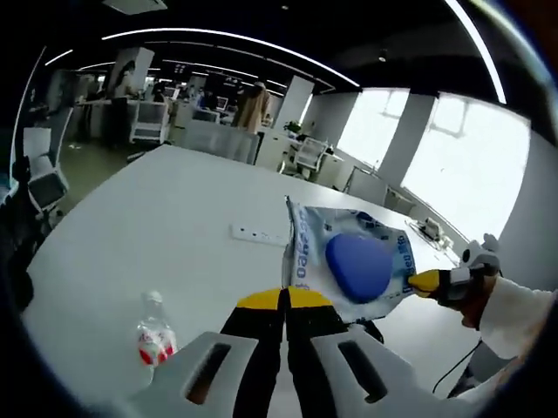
1. Camera-to-white table seen at (157,227) range (metres)?
The distance between the camera and the white table seen at (157,227) comes out to 0.339 meters.
2. For this image, determine the depth of the white power strip seen at (260,234). (Unit: metres)
Looking through the camera, the white power strip seen at (260,234) is about 0.475 meters away.
3. what depth is the point at (336,144) at
(Unit: metres)
In this image, the depth of the point at (336,144) is roughly 4.422 meters.
4. Give me the depth of the point at (314,85). (Unit: metres)
The range from the camera to the point at (314,85) is 5.084 meters.
5. What's the camera depth reading for the point at (432,245) (metres)?
In camera coordinates, the point at (432,245) has a depth of 1.015 meters.
6. If you stretched a string from the white table seen at (157,227) straight to the point at (336,144), how long would it be (metres)?
The direct distance between the white table seen at (157,227) and the point at (336,144) works out to 4.688 meters.
7. Depth to the point at (170,194), please. (Unit: metres)
From the viewpoint of this photo, the point at (170,194) is 0.463 meters away.
8. How far off is the point at (396,151) from whoever took this picture (metres)?
The scene depth at the point at (396,151) is 2.594 meters.
